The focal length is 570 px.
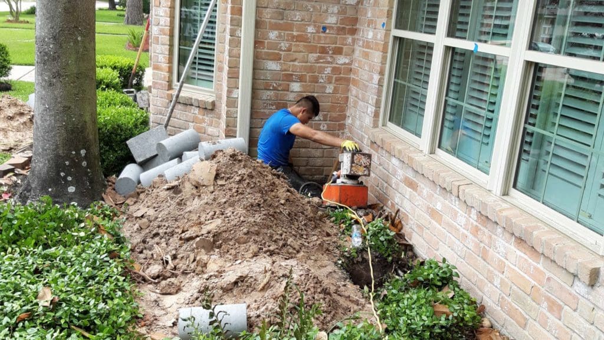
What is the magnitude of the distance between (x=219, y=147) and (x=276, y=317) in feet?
9.06

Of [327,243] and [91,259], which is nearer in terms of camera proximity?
[91,259]

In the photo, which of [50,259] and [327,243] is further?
[327,243]

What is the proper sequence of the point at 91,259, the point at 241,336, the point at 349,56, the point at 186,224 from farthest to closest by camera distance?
the point at 349,56, the point at 186,224, the point at 91,259, the point at 241,336

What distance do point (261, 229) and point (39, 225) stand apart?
1.82m

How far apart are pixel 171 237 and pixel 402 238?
7.11 feet

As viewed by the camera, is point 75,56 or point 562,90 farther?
point 75,56

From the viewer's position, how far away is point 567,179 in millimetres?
3682

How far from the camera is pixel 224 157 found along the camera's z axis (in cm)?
552

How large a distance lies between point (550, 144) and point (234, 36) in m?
3.84

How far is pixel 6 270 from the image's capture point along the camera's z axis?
3934 mm

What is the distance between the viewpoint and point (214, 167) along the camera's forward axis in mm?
5410

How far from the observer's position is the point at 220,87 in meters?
7.12

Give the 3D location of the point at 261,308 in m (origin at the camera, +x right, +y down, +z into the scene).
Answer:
(-0.28, 0.94, 3.84)

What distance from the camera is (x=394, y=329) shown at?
3.95 meters

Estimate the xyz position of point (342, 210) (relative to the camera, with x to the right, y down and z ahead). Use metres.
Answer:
(0.42, 0.42, 5.84)

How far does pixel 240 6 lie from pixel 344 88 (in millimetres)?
1565

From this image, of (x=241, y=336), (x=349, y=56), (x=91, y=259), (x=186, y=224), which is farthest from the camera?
(x=349, y=56)

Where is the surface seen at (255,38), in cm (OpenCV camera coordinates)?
(-53, -151, 649)

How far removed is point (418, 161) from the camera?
5098 mm

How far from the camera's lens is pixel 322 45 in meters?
6.71

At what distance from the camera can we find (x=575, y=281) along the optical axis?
131 inches

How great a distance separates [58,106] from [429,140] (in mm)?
3588
